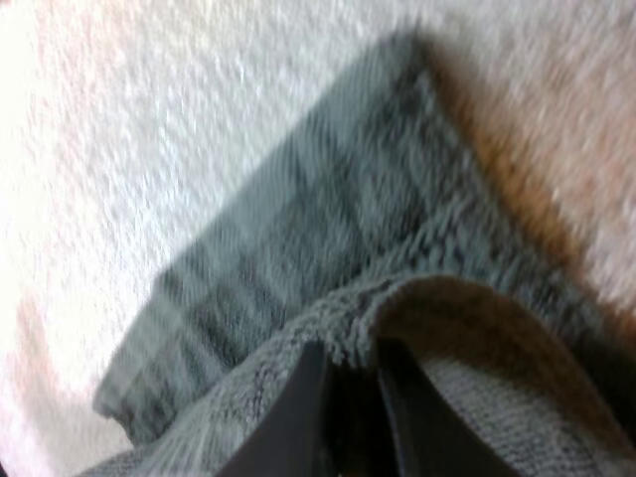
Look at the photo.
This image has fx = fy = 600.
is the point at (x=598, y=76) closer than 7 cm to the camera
no

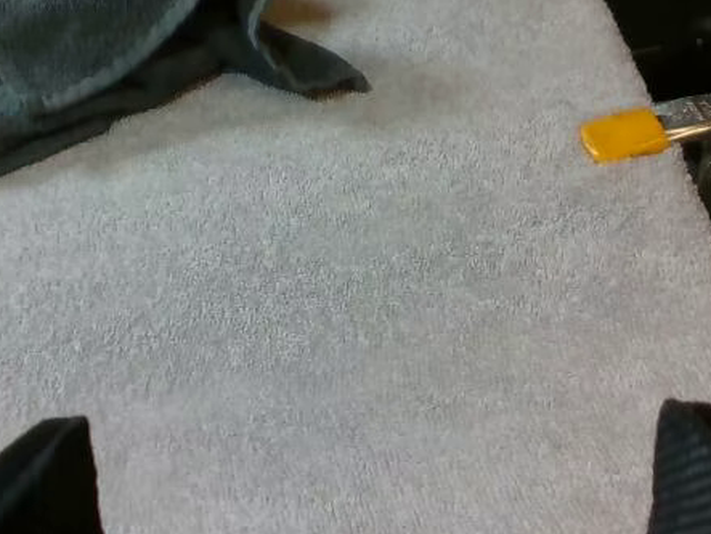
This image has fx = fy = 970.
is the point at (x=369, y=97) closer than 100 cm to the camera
yes

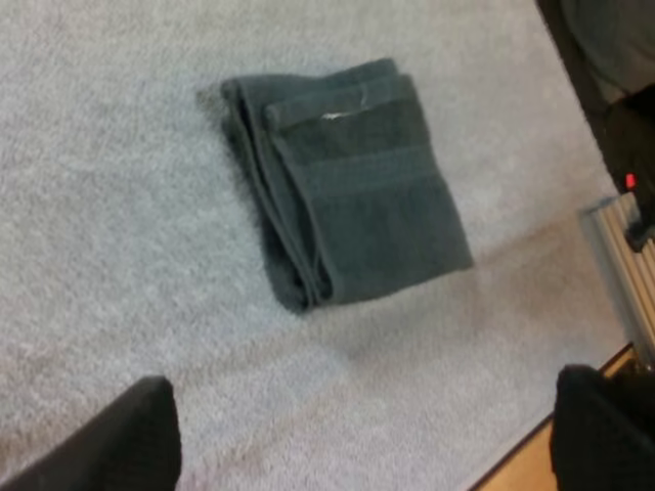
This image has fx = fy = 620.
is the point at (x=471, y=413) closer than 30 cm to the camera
no

